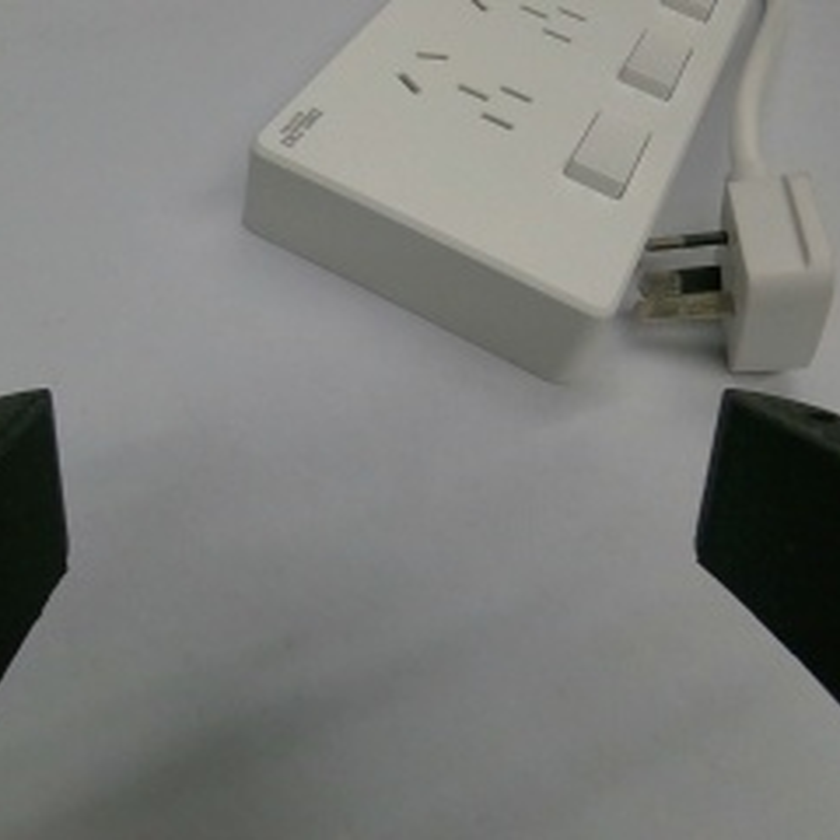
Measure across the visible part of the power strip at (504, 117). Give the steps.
Real size ≈ 8.4 cm
Endpoints: (353, 42), (663, 197)
Size in pixels = sqrt((663 - 353)^2 + (197 - 42)^2) = 347 px
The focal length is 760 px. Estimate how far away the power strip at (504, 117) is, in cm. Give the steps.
Depth = focal length * real size / size in pixels = 760 * 8.4 / 347 = 18.4 cm
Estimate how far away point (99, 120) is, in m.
0.20
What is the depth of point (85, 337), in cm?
16.3
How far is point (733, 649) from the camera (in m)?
0.15
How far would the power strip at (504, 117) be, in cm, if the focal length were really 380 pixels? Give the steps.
Depth = focal length * real size / size in pixels = 380 * 8.4 / 347 = 9.2 cm
